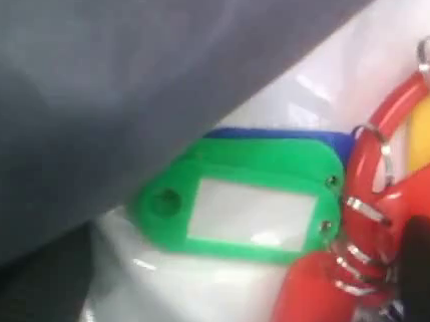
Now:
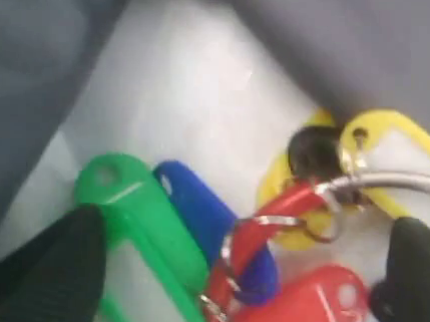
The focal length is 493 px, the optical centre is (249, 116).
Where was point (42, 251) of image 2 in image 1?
on the gripper
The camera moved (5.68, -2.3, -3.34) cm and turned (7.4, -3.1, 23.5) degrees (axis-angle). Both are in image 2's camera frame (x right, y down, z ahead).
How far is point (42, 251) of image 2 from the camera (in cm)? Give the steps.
In image 1: it moves with the camera, so can't triangulate
Depth ≈ 9.1 cm
